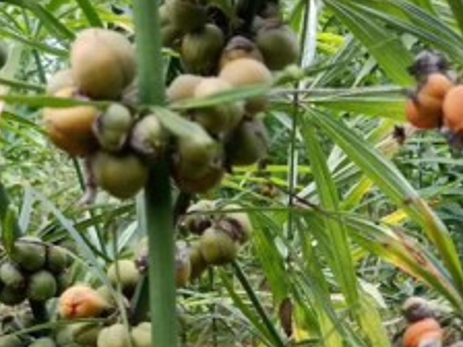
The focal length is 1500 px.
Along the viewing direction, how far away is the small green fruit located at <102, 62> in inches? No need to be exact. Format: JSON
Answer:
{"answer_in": 16}
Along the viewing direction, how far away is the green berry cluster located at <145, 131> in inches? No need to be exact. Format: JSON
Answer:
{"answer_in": 15}
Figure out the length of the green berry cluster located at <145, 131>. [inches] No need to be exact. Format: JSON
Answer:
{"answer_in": 2}
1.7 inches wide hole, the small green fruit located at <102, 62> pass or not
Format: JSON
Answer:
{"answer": true}
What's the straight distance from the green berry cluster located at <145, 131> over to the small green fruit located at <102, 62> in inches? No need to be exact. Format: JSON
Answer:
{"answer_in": 1}
